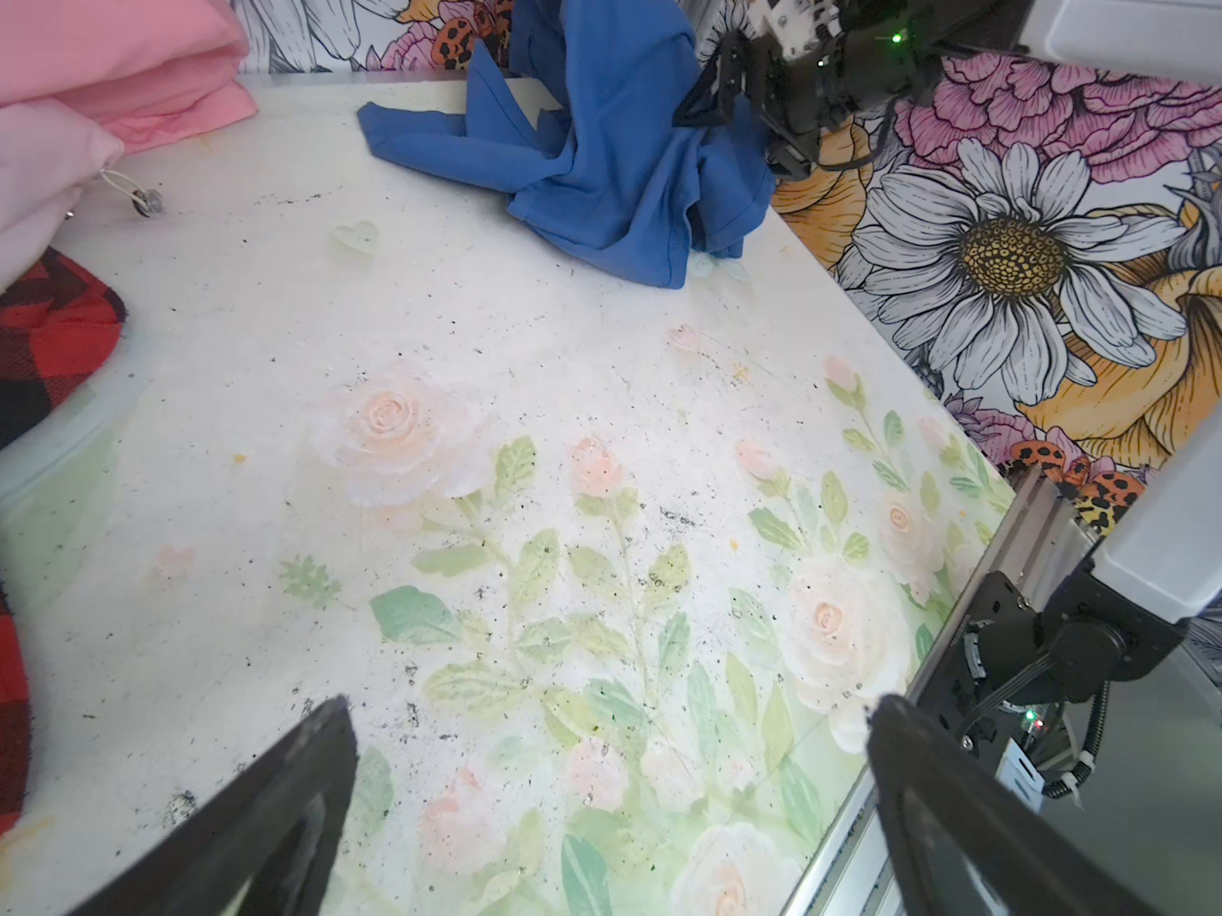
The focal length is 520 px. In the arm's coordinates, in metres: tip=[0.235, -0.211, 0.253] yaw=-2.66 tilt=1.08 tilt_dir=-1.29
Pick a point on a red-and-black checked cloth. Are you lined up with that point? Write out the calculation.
Red-and-black checked cloth: pixel (46, 337)
Spot straight below the gripper: (451, 780)
Offset right in the picture ~ -0.248 m
Offset up in the picture ~ 0.188 m
Picture right, in the arm's axes = (cos(yaw), sin(yaw)) = (cos(-2.66), sin(-2.66)) = (-0.886, -0.463)
Picture up, in the arm's axes = (-sin(yaw), cos(yaw)) = (0.463, -0.886)
Move = offset right * picture right + offset up * picture up = -0.248 * (-0.886, -0.463) + 0.188 * (0.463, -0.886) = (0.307, -0.052) m
Goal = tip + move = (0.235, -0.211) + (0.307, -0.052) = (0.542, -0.263) m
Length of the move = sqrt(0.307**2 + (-0.052)**2) = 0.311 m
Lined up (within 0.02 m)? 0.311 >= 0.02, so no
